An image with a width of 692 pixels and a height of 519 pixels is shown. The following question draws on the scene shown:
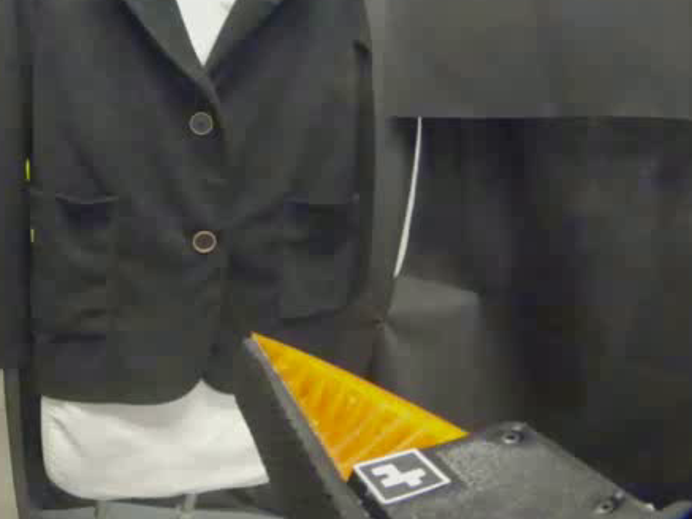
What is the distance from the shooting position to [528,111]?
819 mm

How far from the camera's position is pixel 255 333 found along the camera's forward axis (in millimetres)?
542

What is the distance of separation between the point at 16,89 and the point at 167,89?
0.471 feet

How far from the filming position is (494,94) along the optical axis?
2.854ft

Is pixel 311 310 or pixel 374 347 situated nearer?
pixel 311 310

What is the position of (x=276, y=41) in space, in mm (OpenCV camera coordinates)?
(-60, -254, 480)

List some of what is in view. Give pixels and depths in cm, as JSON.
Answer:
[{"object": "white mannequin torso", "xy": [149, 440], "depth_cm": 50.7}]

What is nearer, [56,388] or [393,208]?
[56,388]

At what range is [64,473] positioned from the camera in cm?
48.5

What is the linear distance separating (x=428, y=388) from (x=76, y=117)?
1047mm

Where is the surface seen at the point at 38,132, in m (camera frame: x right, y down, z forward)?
(-0.269, -0.126, 0.377)

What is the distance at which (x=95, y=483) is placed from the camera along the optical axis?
50.0 cm

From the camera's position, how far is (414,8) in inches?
39.74

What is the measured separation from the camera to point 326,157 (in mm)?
541

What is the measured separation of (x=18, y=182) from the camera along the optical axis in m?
0.38

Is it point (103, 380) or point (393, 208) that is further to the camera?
point (393, 208)

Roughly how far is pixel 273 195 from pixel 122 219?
0.15 meters

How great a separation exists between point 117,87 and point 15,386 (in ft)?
1.27
